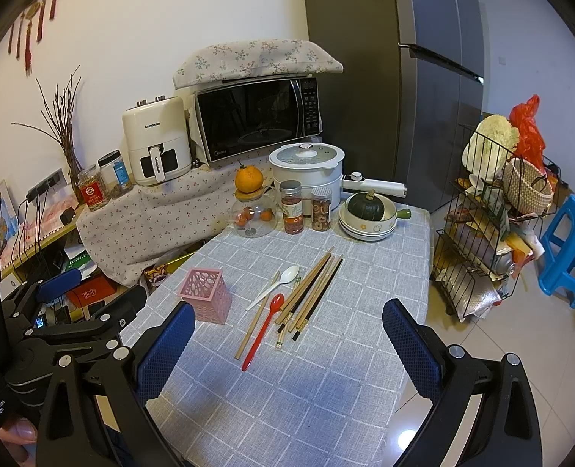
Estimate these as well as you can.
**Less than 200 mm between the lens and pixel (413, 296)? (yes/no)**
No

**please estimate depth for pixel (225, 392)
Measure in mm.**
343 mm.

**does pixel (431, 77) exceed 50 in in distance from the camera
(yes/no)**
No

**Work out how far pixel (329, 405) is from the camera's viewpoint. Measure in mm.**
Somewhere near 311 mm.

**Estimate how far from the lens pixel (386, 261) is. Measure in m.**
It's about 0.559 m away.

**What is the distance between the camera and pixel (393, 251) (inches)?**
Depth: 23.0 in.

